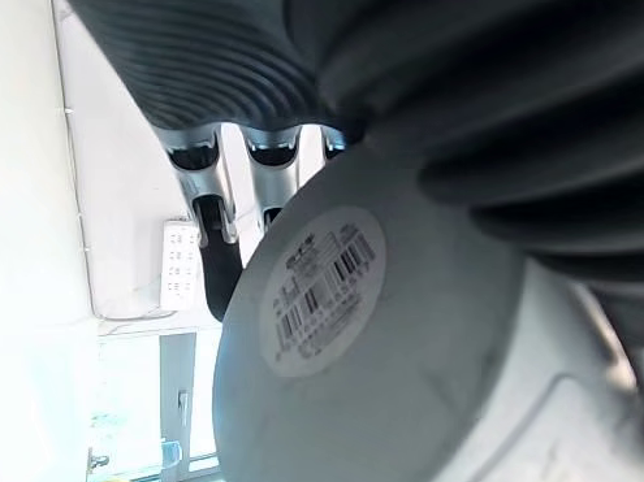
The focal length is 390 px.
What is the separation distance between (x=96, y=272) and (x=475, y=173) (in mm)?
737

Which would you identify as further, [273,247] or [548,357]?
[273,247]

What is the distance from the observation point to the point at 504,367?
0.061m

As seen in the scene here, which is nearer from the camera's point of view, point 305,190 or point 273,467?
point 273,467

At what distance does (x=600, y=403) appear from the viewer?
66 millimetres

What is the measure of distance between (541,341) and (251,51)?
77mm

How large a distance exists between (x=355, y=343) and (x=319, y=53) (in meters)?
0.057

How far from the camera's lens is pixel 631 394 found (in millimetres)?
68

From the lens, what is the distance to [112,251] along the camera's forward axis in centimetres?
66.4

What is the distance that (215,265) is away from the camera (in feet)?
0.507

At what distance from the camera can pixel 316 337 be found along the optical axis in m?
0.086

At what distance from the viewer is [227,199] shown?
153 millimetres

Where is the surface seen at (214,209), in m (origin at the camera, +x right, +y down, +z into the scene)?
(-0.042, -0.012, 0.150)

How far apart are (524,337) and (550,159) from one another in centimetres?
2.7

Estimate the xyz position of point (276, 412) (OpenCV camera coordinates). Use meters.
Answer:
(-0.011, 0.039, 0.091)

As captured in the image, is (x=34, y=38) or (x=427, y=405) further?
(x=34, y=38)

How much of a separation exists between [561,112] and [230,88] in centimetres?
6.8

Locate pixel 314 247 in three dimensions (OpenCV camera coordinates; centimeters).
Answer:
(-0.2, 0.1, 9.5)

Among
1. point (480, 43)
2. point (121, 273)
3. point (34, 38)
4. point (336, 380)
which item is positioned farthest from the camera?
point (121, 273)

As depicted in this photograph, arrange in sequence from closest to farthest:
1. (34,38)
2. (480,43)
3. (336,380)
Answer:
1. (480,43)
2. (336,380)
3. (34,38)

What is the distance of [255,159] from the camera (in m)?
0.149

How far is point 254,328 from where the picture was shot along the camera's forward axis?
105 mm

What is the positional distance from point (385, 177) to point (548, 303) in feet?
0.131
